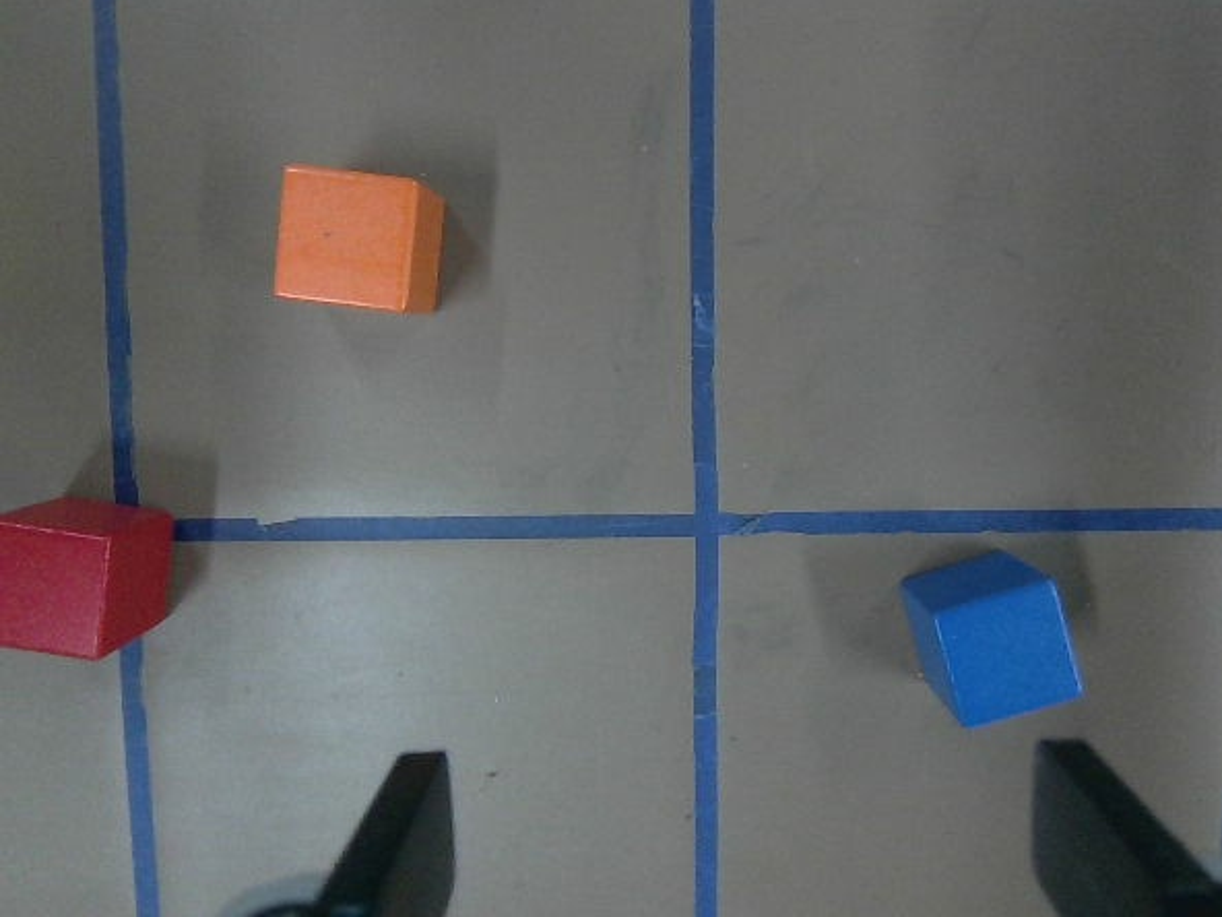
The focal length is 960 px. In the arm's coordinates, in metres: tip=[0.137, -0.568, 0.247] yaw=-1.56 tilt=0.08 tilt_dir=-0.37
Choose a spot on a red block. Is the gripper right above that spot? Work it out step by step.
Red block: pixel (85, 564)
Going straight down, the gripper lands at: (681, 545)
Gap right in the image ≈ -0.223 m
Gap up in the image ≈ 0.007 m
Image right, in the arm's axes = (cos(yaw), sin(yaw)) = (cos(-1.56), sin(-1.56)) = (0.011, -1.000)
Image up, in the arm's axes = (-sin(yaw), cos(yaw)) = (1.000, 0.011)
Move = gap right · image right + gap up · image up = -0.223 · (0.011, -1.000) + 0.007 · (1.000, 0.011) = (0.005, 0.223) m
Target = tip + move = (0.137, -0.568) + (0.005, 0.223) = (0.142, -0.345) m
Distance to move = √(0.005² + 0.223²) = 0.223 m
Lined up (within 0.02 m)? 0.223 ≥ 0.02, so no
